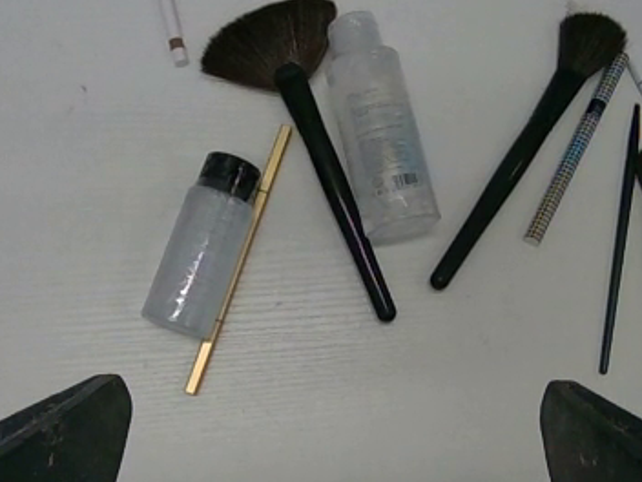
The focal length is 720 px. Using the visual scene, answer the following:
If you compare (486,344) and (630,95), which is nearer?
(486,344)

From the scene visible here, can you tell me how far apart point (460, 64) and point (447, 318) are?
148 millimetres

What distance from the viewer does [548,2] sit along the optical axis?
0.430 meters

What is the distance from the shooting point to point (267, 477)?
35.3 cm

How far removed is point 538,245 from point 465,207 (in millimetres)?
46

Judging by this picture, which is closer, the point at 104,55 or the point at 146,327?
the point at 146,327

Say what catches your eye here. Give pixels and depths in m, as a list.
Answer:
- thin wooden stick (238,263): 0.376 m

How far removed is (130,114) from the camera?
0.397 metres

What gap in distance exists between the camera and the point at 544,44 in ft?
1.388

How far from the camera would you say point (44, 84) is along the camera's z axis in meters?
0.398

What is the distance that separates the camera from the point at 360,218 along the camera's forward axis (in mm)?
372

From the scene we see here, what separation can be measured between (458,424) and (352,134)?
160mm

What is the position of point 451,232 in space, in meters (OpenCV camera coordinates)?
(0.072, -0.004, 0.391)

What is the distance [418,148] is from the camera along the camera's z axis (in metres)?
0.368

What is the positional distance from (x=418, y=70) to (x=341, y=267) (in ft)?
0.405

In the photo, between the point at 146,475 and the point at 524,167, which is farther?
the point at 524,167

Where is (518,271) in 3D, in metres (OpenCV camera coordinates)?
(0.109, 0.017, 0.388)

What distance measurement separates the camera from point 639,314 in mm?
385
